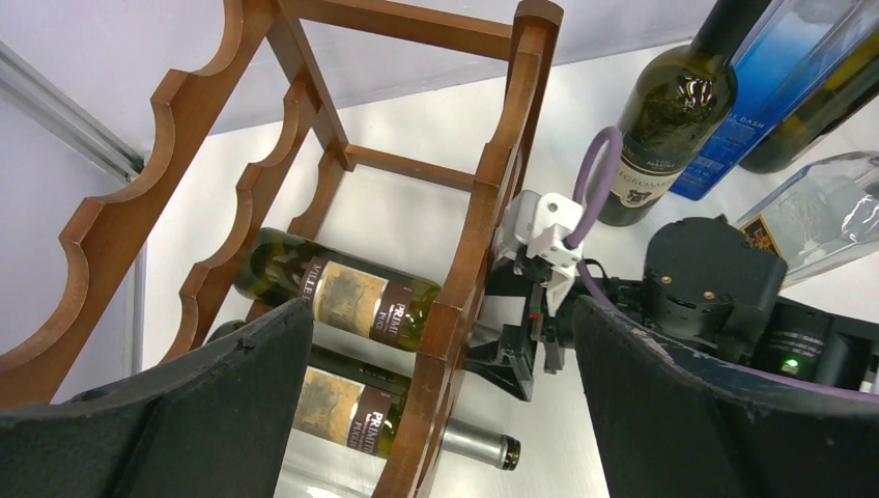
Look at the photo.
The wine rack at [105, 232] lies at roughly 242 mm from the camera.
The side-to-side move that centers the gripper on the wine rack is 184 mm left.
